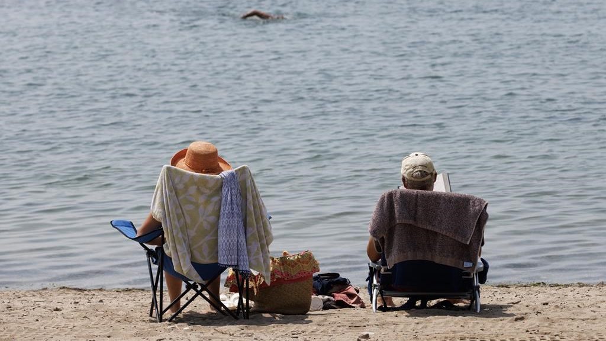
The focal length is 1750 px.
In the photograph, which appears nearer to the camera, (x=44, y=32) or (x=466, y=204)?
(x=466, y=204)

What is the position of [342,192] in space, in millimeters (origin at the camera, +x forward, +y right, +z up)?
(21578, 493, -267)

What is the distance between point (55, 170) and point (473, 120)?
919 cm

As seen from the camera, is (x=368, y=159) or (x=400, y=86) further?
(x=400, y=86)

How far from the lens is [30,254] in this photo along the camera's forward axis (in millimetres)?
16500

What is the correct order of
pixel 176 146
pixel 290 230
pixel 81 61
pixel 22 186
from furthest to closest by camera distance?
pixel 81 61
pixel 176 146
pixel 22 186
pixel 290 230

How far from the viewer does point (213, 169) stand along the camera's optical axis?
11.1 metres

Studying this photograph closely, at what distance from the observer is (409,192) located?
10594 mm

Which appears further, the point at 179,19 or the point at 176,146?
the point at 179,19

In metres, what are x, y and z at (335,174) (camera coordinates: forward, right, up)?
(23.77, 0.45, -0.05)

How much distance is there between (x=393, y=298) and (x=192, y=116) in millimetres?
21286

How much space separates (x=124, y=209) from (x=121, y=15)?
46.2 meters

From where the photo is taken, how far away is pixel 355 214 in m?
19.2

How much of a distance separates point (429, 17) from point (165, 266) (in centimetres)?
4966

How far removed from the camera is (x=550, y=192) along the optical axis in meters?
20.8

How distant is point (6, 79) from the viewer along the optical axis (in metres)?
42.4

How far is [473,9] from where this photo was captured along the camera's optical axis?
64062 mm

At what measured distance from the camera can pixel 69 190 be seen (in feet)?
74.2

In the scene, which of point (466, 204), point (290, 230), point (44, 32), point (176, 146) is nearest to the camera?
point (466, 204)

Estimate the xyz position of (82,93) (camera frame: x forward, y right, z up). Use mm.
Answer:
(39437, -4974, 1743)

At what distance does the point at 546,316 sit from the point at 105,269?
584cm

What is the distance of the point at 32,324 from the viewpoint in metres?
10.8

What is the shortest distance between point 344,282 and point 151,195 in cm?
960
